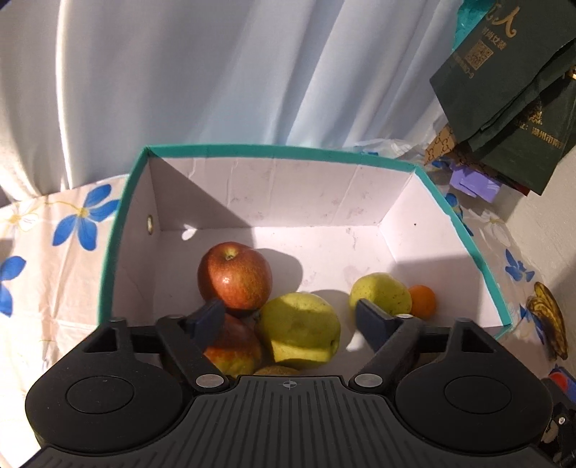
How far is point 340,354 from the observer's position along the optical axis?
0.751 feet

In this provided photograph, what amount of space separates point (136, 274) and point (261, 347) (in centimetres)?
10.8

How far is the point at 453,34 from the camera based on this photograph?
30.1cm

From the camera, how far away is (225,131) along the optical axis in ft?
1.194

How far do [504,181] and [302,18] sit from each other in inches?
14.61

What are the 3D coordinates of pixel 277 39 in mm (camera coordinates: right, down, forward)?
(-13, -250, 273)

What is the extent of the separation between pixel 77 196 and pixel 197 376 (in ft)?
1.131

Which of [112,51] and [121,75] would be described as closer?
[112,51]

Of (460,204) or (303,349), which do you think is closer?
(303,349)

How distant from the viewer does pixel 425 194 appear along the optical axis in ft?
0.877

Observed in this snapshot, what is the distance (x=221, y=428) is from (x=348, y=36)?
41.7 cm

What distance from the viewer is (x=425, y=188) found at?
26.7 centimetres

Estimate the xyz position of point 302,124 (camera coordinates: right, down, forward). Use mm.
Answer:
(23, -184, 410)

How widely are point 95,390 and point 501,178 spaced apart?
47.8 centimetres

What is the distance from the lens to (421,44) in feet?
1.059

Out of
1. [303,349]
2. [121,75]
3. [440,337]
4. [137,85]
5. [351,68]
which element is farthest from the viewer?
[351,68]

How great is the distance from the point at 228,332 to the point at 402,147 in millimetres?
497

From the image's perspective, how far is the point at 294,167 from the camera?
0.818ft

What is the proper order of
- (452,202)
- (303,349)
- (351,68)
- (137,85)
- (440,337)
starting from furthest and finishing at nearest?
(452,202)
(351,68)
(137,85)
(303,349)
(440,337)

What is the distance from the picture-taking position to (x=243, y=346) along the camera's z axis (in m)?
0.158

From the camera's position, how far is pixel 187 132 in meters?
0.333

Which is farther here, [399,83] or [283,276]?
[399,83]

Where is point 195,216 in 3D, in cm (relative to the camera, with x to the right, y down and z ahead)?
(-9.7, -2.2, 26.9)
